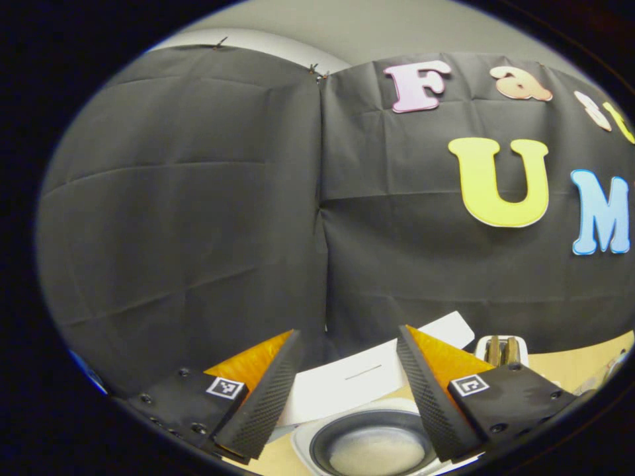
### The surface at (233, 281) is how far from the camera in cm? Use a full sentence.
Relative to the camera, the surface at (233, 281) sits at a depth of 62.8 centimeters.

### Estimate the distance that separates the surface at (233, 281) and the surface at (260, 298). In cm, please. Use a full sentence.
A straight line from the surface at (233, 281) to the surface at (260, 298) would be 12.2 centimeters long.

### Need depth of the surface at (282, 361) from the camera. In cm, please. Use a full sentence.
Relative to the camera, the surface at (282, 361) sits at a depth of 10.2 centimeters.

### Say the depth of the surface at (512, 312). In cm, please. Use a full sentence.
The camera sees the surface at (512, 312) at a depth of 42.3 centimeters.

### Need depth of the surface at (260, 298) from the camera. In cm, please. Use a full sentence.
The camera's distance to the surface at (260, 298) comes out to 68.8 centimeters.

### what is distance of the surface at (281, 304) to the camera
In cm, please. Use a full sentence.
Looking through the camera, the surface at (281, 304) is about 74.1 centimeters away.

